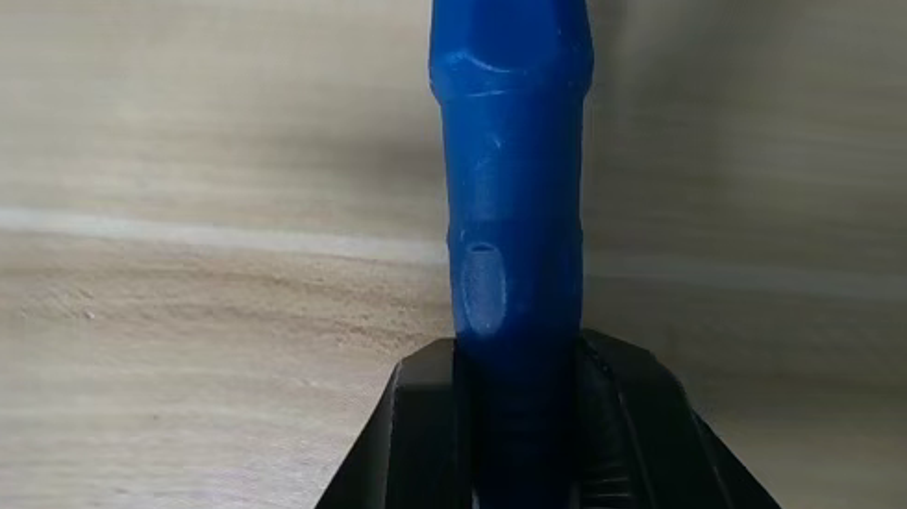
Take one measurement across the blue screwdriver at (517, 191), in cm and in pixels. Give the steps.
Physical size: about 1.6 cm
Endpoints: (448, 191), (580, 191)
Size in pixels = 580 - 448 = 132 px
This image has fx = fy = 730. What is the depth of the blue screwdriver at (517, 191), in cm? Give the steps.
Distance = focal length * physical size / size in pixels = 730 * 1.6 / 132 = 8.8 cm
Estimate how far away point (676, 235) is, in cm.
12.2
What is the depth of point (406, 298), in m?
0.125
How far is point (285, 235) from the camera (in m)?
0.126
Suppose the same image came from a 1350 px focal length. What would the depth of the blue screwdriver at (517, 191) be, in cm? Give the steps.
Distance = focal length * physical size / size in pixels = 1350 * 1.6 / 132 = 16.4 cm
